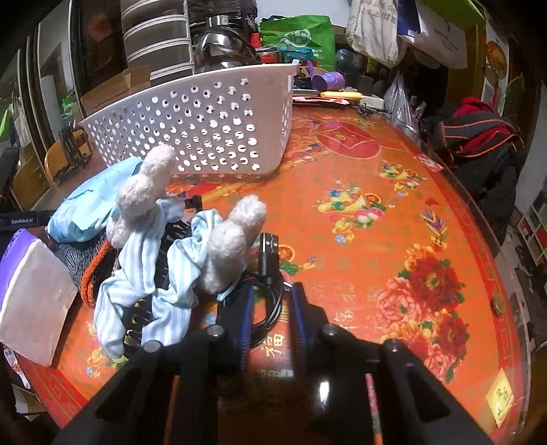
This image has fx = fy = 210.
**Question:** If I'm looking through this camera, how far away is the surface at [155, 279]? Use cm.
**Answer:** 9.5 centimetres

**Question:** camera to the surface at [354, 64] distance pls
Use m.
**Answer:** 0.765 metres

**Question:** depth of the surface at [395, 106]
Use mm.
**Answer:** 582 millimetres

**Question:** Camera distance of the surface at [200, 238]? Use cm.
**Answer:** 11.2 centimetres

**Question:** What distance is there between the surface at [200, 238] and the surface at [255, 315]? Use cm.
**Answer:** 6.0 centimetres

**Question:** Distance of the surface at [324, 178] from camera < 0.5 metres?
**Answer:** yes

